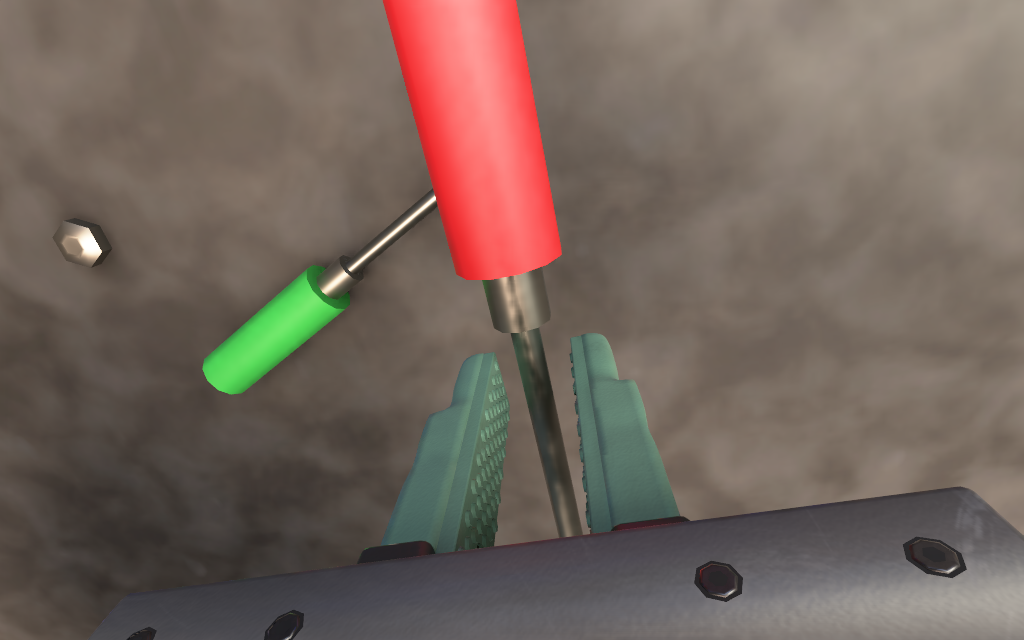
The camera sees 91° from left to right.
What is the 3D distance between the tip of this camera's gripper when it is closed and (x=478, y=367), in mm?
21

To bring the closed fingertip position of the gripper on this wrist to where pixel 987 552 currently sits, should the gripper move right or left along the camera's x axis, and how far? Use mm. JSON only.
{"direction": "right", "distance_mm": 38}

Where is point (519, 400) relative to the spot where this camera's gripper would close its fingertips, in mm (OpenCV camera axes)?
(-4, 31, 143)

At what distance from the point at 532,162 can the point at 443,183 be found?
0.067 feet

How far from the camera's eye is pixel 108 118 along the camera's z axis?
24.5cm

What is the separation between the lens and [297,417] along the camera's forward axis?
30.9 centimetres

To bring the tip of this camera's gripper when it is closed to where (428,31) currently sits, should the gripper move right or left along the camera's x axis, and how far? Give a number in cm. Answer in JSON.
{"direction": "left", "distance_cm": 2.4}

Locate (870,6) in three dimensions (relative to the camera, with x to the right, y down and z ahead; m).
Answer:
(0.150, -0.131, 0.209)

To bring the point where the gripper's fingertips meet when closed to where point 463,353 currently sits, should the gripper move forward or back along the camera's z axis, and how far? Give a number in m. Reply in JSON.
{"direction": "forward", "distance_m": 0.133}

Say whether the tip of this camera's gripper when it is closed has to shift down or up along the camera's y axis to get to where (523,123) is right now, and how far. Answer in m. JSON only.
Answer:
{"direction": "up", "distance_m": 0.058}

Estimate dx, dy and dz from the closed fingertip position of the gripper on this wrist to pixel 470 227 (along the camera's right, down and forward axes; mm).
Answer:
(-18, -37, -38)

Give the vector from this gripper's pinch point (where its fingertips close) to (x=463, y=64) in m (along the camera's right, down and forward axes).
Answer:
(-0.018, -0.067, -0.052)

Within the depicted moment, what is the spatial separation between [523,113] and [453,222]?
0.028 m

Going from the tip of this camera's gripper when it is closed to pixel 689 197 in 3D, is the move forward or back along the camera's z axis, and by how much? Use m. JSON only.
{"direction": "forward", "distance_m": 0.092}

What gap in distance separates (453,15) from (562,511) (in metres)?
0.135

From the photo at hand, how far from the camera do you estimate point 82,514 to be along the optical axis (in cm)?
35.4

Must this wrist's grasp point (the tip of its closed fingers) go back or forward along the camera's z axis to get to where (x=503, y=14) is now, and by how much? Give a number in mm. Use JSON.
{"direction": "back", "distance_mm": 51}

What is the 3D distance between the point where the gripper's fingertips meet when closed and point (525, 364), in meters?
0.016

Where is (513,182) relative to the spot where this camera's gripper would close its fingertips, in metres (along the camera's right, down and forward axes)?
(-0.008, -0.046, -0.042)

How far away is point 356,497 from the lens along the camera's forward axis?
1.090 feet
